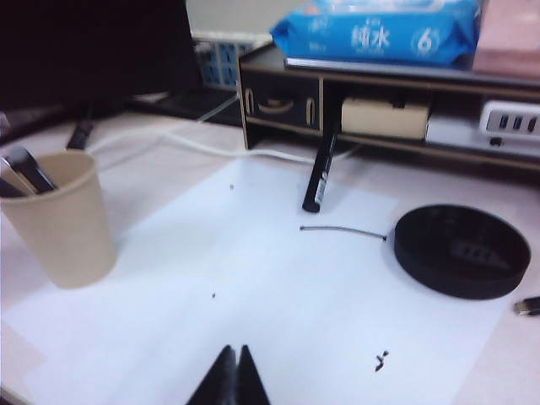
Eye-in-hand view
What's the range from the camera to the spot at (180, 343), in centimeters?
26.3cm.
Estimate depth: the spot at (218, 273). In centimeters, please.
31.8cm.
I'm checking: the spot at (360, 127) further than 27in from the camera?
No.
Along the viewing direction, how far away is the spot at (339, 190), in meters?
0.417m.
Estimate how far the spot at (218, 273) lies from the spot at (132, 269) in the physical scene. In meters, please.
0.075m.
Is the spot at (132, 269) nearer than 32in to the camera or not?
Yes.
